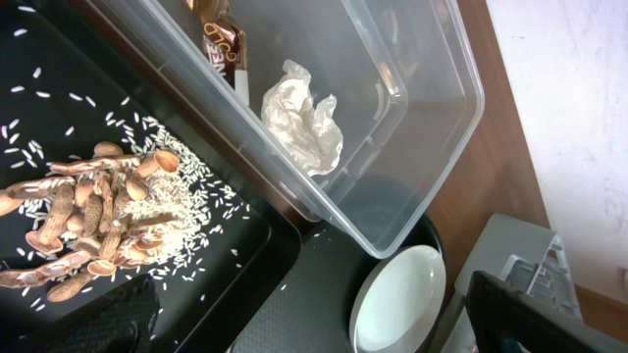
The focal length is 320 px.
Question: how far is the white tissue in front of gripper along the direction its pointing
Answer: 173 mm

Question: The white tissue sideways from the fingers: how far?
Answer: left: 10 mm

